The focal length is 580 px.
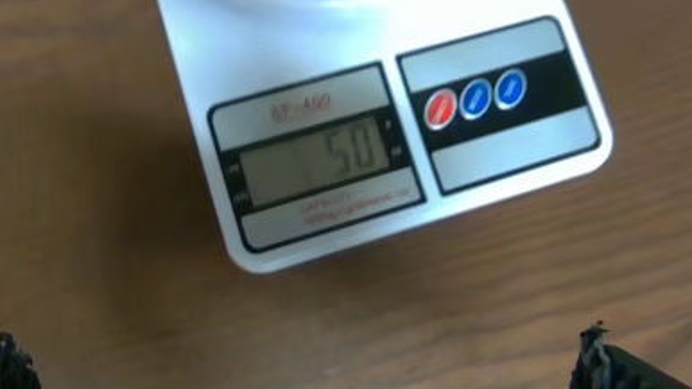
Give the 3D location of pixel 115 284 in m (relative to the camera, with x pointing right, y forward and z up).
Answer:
(-0.084, 0.208, -0.033)

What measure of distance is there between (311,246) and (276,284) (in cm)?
2.2

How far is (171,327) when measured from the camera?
0.207m

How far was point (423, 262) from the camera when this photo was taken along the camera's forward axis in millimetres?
223

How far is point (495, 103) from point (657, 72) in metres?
0.084

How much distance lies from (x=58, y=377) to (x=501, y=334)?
6.28 inches

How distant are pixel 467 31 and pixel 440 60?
0.053ft

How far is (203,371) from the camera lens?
0.673ft

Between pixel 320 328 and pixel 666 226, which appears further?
pixel 666 226

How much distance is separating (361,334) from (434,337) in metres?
0.027

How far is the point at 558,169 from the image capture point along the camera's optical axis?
222 mm

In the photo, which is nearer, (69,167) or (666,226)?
(69,167)

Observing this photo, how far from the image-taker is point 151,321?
0.207 metres

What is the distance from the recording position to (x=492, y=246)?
0.746ft

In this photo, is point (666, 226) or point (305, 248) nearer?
point (305, 248)

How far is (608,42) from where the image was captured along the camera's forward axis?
254 millimetres

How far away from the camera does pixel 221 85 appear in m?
0.208

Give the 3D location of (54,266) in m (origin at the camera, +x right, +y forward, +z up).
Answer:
(-0.107, 0.207, -0.026)

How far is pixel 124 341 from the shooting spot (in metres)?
0.204

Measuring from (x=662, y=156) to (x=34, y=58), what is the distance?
25.8 centimetres

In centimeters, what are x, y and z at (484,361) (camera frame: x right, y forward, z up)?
(5.0, 21.7, -6.0)
